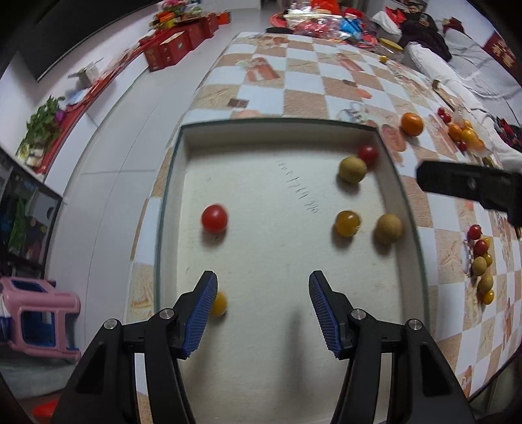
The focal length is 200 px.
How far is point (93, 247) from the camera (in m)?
0.745
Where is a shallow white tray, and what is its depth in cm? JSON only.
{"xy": [170, 195], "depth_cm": 15.5}
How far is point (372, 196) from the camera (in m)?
0.183
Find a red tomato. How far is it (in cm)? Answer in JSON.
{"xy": [367, 153], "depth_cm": 18.6}
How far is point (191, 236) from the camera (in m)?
0.168
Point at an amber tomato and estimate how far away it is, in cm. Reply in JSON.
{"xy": [347, 223], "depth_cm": 15.4}
